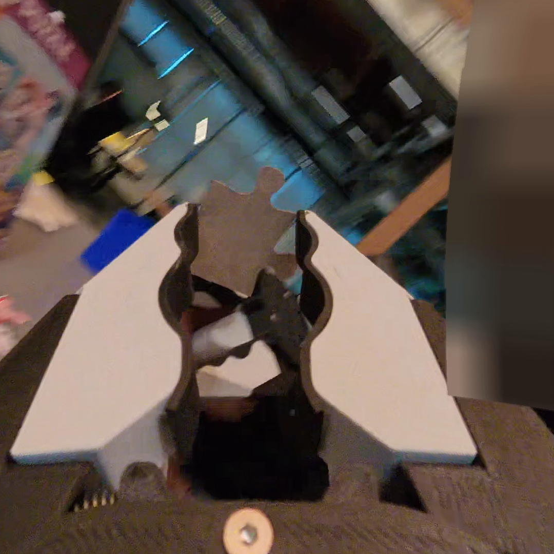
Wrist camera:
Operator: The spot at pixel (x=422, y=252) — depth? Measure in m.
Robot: 4.68 m
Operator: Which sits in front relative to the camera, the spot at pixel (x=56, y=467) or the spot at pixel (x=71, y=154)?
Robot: the spot at pixel (x=56, y=467)
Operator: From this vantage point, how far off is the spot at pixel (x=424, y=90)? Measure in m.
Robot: 2.85 m
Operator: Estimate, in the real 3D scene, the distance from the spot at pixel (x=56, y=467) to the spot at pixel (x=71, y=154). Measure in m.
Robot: 2.90 m
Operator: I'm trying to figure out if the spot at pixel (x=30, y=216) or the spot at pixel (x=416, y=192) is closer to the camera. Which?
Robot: the spot at pixel (x=30, y=216)
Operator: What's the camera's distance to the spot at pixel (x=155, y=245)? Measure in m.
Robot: 0.11 m
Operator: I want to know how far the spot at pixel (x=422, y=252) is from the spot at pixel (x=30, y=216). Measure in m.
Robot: 4.56 m
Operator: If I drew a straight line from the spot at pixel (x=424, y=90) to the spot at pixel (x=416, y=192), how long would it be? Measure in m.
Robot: 0.75 m
